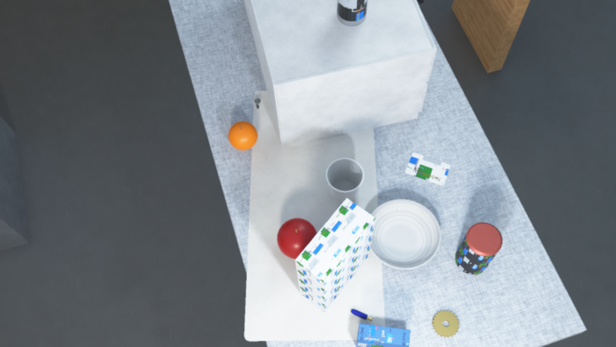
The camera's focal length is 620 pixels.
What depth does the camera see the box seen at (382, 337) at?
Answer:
approx. 1.11m
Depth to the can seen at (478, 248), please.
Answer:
approx. 1.13m
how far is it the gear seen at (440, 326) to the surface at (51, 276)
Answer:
approx. 1.52m
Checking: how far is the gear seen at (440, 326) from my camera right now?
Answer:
approx. 1.19m
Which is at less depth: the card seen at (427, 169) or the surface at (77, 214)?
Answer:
the card seen at (427, 169)
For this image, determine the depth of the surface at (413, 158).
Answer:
approx. 1.35m
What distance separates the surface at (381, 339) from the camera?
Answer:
approx. 1.11m
